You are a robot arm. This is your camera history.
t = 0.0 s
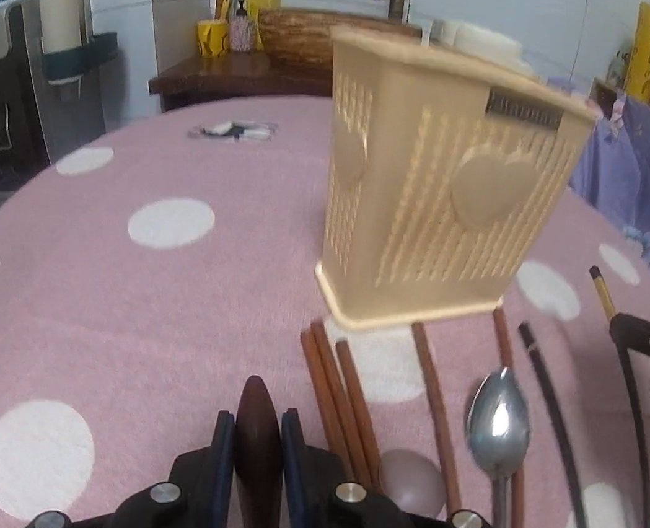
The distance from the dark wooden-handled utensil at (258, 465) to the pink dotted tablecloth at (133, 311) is 6 in.
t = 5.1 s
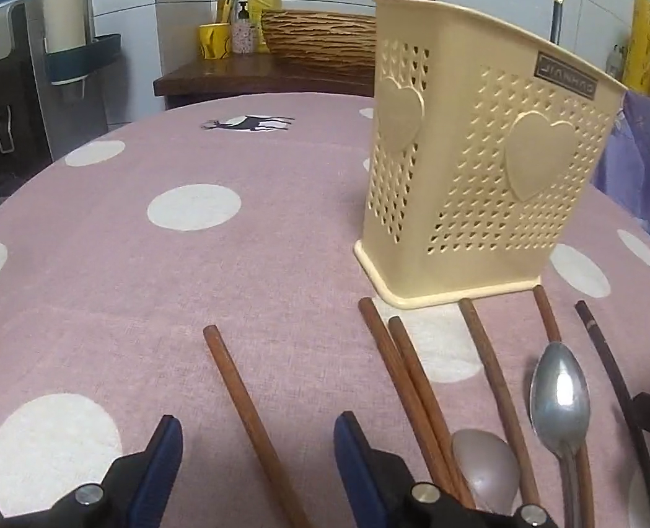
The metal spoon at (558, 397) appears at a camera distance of 6 in.
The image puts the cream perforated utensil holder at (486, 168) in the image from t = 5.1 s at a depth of 6 in.
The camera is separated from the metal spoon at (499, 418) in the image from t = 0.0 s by 7 in.
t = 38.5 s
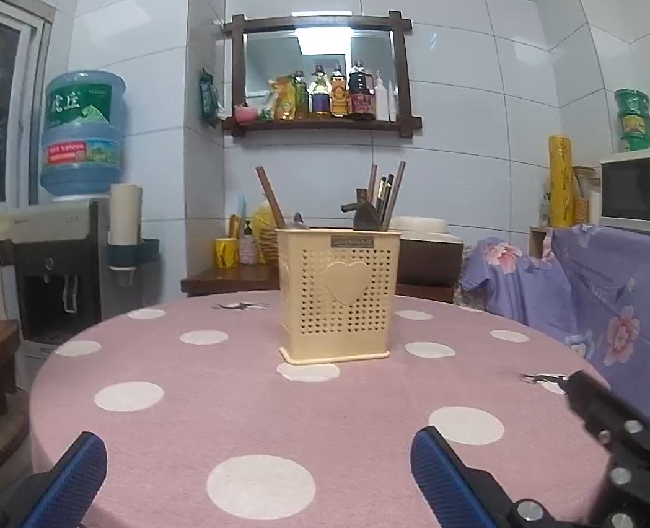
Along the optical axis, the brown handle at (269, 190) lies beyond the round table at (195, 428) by 8 in.
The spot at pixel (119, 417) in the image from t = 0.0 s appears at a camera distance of 6 in.
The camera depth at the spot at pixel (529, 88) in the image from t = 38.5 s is 55 in.
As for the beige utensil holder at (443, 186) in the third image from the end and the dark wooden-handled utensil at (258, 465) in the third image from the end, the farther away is the beige utensil holder.
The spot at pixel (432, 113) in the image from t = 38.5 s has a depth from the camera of 56 in.
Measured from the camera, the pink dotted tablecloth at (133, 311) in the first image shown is 8 in away.
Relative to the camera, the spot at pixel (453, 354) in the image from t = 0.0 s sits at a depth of 9 in.
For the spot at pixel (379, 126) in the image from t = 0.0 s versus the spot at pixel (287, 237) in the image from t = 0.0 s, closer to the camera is the spot at pixel (379, 126) in the image from t = 0.0 s.
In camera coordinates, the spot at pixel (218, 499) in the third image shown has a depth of 8 in.
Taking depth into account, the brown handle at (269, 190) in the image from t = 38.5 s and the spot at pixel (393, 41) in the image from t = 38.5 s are 51 in apart.
